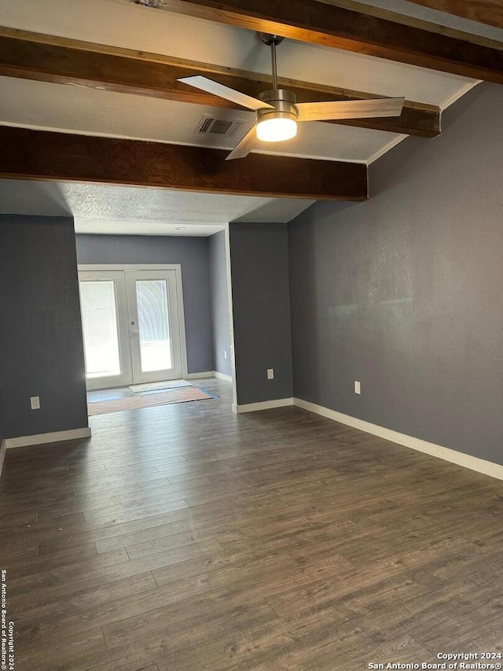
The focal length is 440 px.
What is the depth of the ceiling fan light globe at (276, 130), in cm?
224.0
